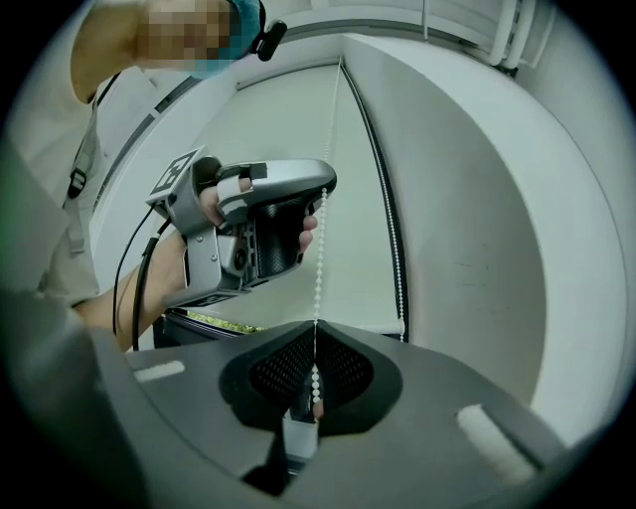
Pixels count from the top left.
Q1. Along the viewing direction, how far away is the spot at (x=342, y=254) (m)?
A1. I'd say 0.288 m.

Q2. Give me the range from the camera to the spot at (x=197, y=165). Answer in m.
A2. It's about 0.098 m away.

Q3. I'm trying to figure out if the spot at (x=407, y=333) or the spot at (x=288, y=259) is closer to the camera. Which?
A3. It's the spot at (x=288, y=259).

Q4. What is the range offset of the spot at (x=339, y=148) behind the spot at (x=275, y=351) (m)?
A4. I'd say 0.294 m.

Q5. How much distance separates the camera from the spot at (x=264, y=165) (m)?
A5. Close to 0.109 m.

